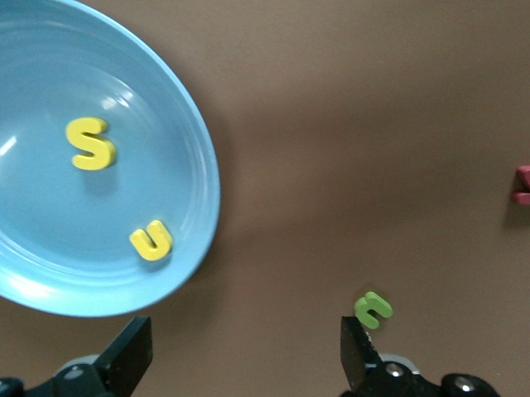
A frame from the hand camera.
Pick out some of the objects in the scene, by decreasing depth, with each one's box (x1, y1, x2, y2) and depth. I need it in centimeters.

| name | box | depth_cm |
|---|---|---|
| blue plate | [0, 0, 220, 317] | 22.6 |
| yellow letter s | [66, 117, 116, 170] | 19.3 |

